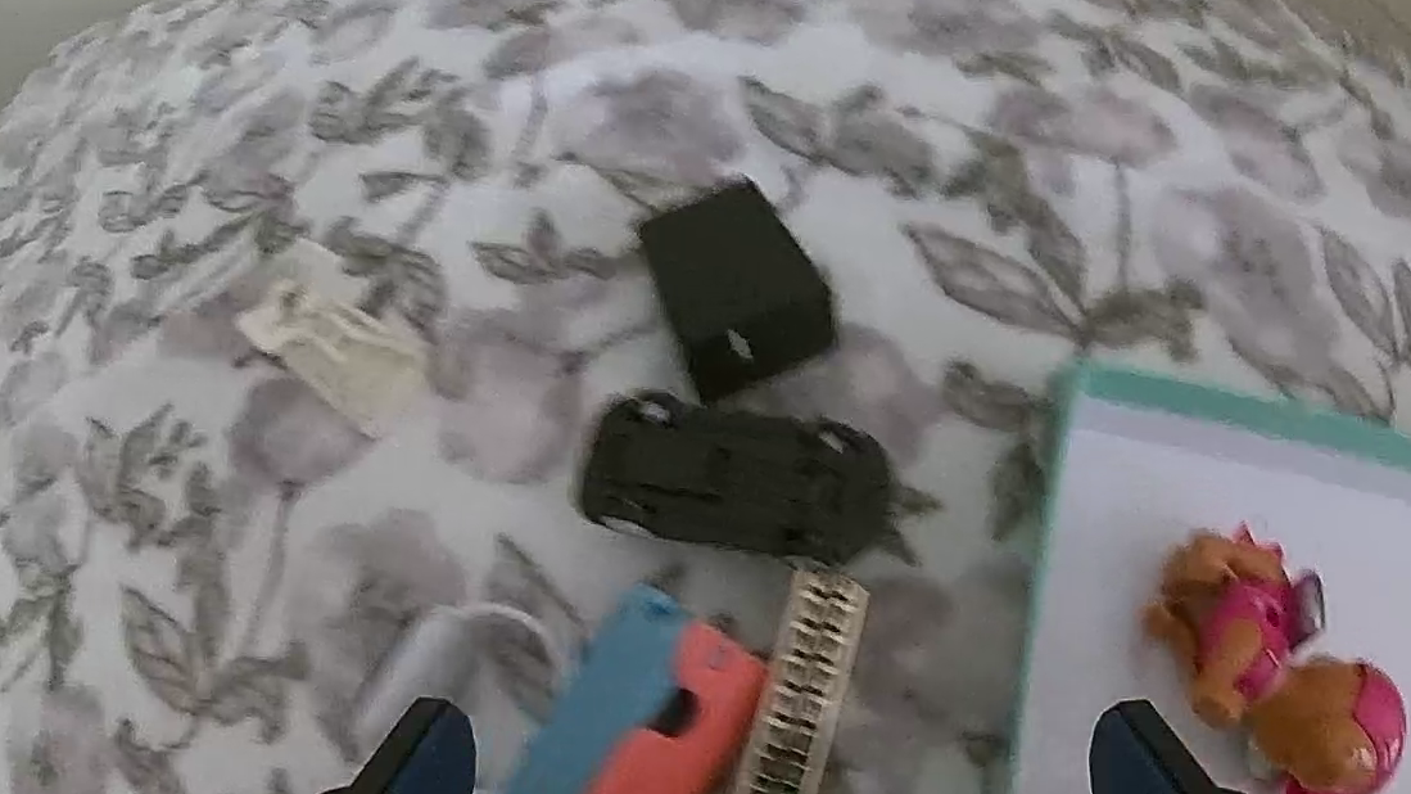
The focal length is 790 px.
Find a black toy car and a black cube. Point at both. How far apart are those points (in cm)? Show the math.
Black toy car: pixel (684, 472), depth ≈ 17.3 cm
Black cube: pixel (741, 292), depth ≈ 18.6 cm
Offset in the image plane ≈ 4.5 cm
Depth offset = 18.6 - 17.3 = 1.3 cm
Straight-line distance = sqrt(offset in the image plane^2 + depth offset^2) = sqrt(4.5^2 + 1.3^2) = 4.7 cm
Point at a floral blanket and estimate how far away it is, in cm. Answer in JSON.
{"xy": [135, 663], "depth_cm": 18.7}
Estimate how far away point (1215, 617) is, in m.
0.155
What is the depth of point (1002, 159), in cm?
23.1
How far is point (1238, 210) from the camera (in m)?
0.219
